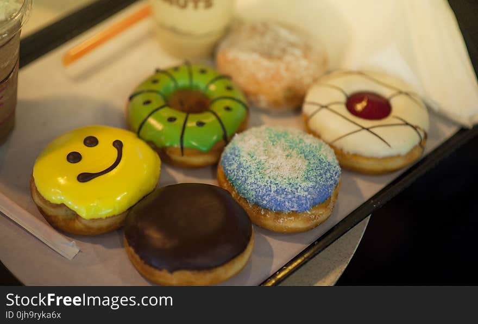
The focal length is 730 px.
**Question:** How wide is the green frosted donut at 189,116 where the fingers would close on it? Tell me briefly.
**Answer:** Looks like 90 millimetres.

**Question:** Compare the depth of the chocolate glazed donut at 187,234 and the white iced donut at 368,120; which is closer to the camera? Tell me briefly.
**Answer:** The nearer one is the chocolate glazed donut.

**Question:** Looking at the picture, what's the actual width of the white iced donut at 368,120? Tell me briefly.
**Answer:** Probably around 98 millimetres.

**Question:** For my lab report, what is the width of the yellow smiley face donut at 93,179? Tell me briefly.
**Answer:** roughly 87 millimetres

